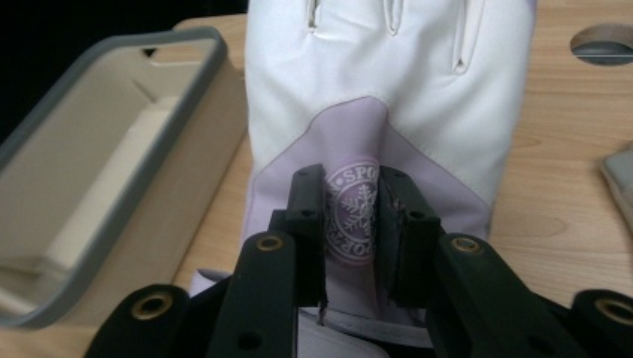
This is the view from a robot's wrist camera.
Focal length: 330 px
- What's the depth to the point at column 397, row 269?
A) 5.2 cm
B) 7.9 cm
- B
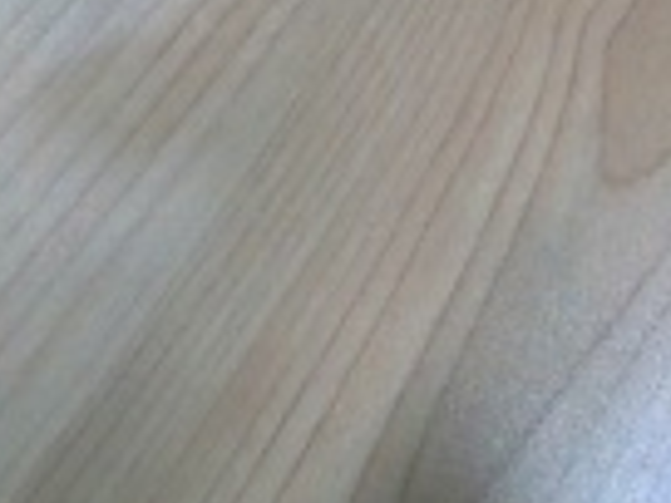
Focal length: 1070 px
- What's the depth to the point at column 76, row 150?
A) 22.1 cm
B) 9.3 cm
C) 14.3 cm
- C
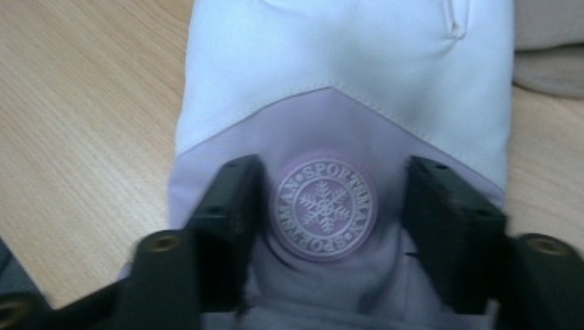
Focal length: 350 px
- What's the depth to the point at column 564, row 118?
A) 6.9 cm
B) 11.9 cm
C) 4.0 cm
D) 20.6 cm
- B
